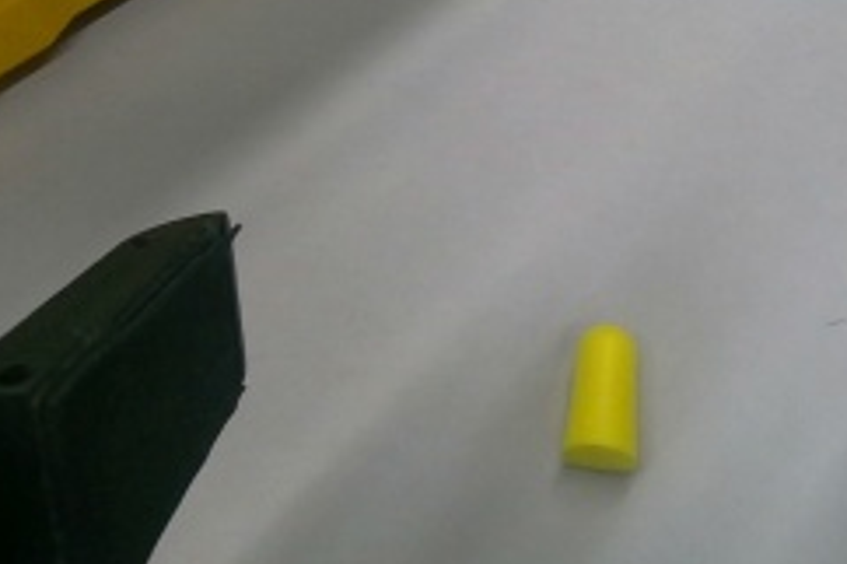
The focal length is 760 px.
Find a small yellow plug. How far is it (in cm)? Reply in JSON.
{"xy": [603, 397], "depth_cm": 13.0}
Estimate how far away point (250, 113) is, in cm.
17.8
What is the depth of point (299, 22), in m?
0.194
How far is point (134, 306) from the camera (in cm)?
7.0
